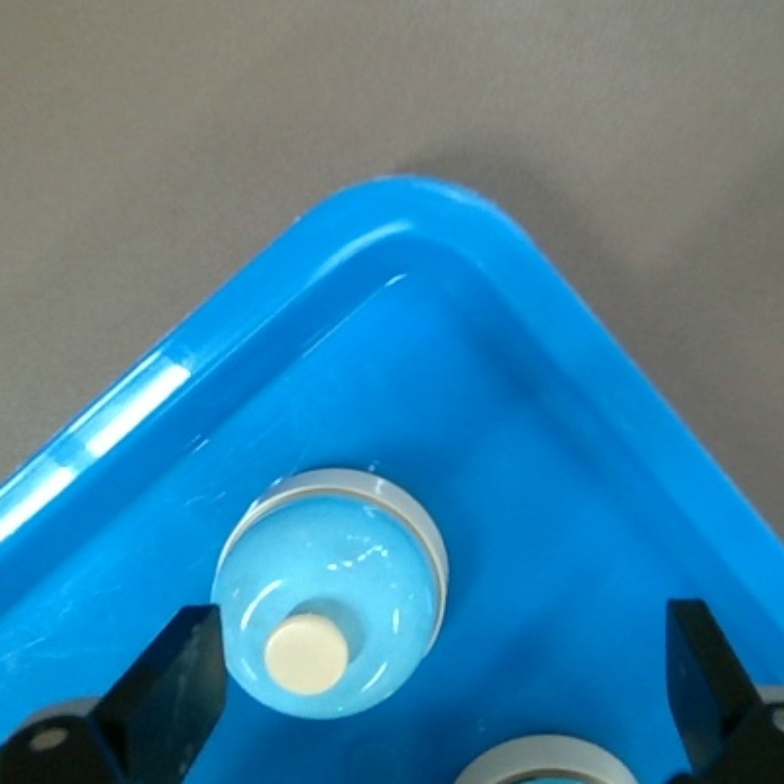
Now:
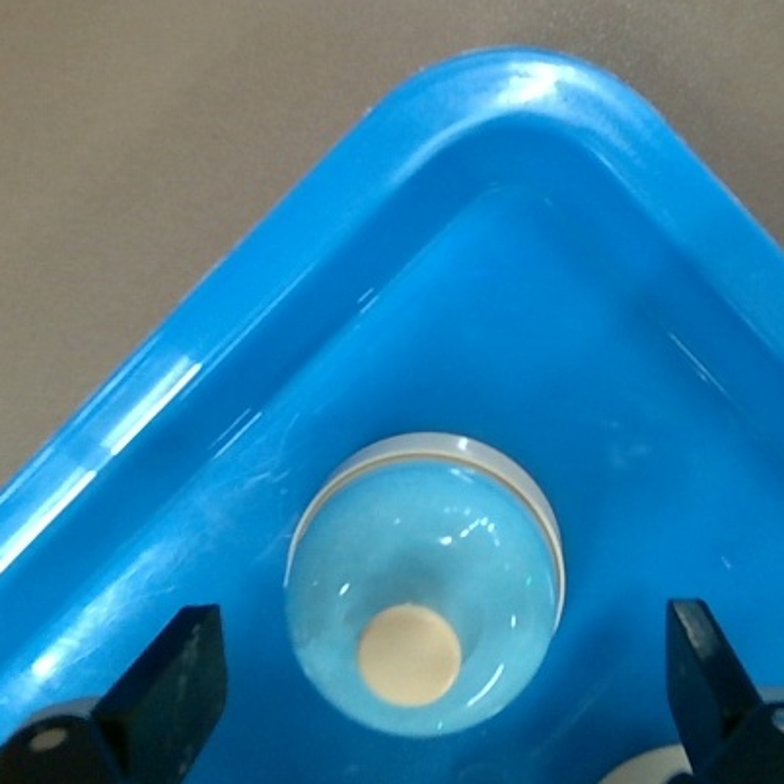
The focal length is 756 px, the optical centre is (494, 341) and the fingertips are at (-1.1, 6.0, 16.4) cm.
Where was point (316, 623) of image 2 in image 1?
[235, 623]
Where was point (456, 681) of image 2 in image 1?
[344, 676]
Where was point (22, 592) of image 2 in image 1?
out of view
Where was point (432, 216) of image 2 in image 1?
[356, 294]
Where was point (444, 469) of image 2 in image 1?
[350, 503]
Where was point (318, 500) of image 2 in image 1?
[245, 521]
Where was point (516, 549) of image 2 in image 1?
[403, 571]
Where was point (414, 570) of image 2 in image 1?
[318, 586]
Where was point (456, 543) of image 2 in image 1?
[354, 565]
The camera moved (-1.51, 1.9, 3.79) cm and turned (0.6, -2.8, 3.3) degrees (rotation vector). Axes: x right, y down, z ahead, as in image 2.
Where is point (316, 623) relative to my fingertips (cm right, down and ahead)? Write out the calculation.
Match in image 1: (235, 623)
Lens distortion: small
With the camera's turn undone = (235, 623) rotated by (-0.6, 2.8, -3.3) degrees = (291, 641)
Shift in x = 291 - 316 = -25 px
Pixels from centre = 291 - 494 = -203 px
Depth = (focal length * move right - pixels from centre * move ahead) / shift = (756 * (-1.51) - (-203) * 3.79) / (-25) = (-1141.56 - (-769.37)) / (-25) = -372.19 / (-25) = 14.9 cm
Right of the camera = (x - centre x) * depth / focal length = (316 - 494) * 14.9 / 756 = -3.5 cm
Down from the camera = (y - centre y) * depth / focal length = (623 - 341) * 14.9 / 756 = 5.6 cm
Offset = (right, down, depth) - fingertips = (-3.5, 5.6, 14.9) - (-1.1, 6.0, 16.4) = (-2.4, -0.4, -1.5) cm
Between the fingers? maybe
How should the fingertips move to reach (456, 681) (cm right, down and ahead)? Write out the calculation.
Match in image 1: (344, 676)
Lens distortion: small
With the camera's turn undone = (344, 676) rotated by (-0.6, 2.8, -3.3) degrees = (401, 690)
Shift in x = 401 - 456 = -55 px
Pixels from centre = 401 - 494 = -93 px
Depth = (focal length * move right - pixels from centre * move ahead) / shift = (756 * (-1.51) - (-93) * 3.79) / (-55) = (-1141.56 - (-352.47)) / (-55) = -789.09 / (-55) = 14.3 cm
Right of the camera = (x - centre x) * depth / focal length = (456 - 494) * 14.3 / 756 = -0.7 cm
Down from the camera = (y - centre y) * depth / focal length = (681 - 341) * 14.3 / 756 = 6.4 cm
Offset = (right, down, depth) - fingertips = (-0.7, 6.4, 14.3) - (-1.1, 6.0, 16.4) = (0.4, 0.4, -2.1) cm
Between the fingers? yes
